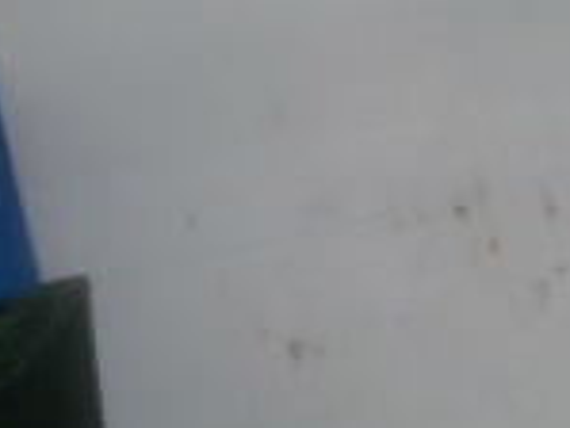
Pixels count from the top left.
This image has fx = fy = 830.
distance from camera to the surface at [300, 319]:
12 in
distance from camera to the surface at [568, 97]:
11 in
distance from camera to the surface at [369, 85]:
12 in
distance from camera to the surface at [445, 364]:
11 in
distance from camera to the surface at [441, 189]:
11 in
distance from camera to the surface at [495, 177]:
11 in
